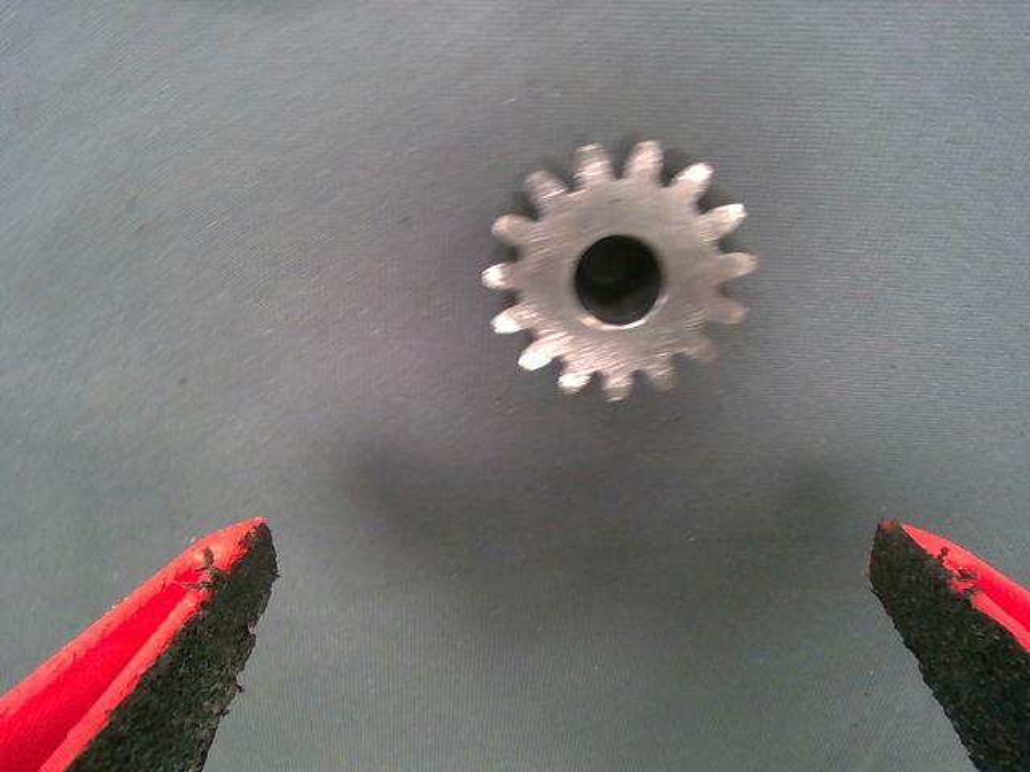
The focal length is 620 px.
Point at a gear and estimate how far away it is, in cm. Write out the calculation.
Location: (576, 280)
Opposite edges: (592, 145), (641, 370)
Apparent size = √((641 - 592)² + (370 - 145)²) = 230 px
Real size ≈ 3.6 cm
Distance from the camera = focal length × real size / apparent size = 620 × 3.6 / 230 = 9.7 cm
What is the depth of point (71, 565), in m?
0.161
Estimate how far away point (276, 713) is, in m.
0.183
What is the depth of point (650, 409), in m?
0.134
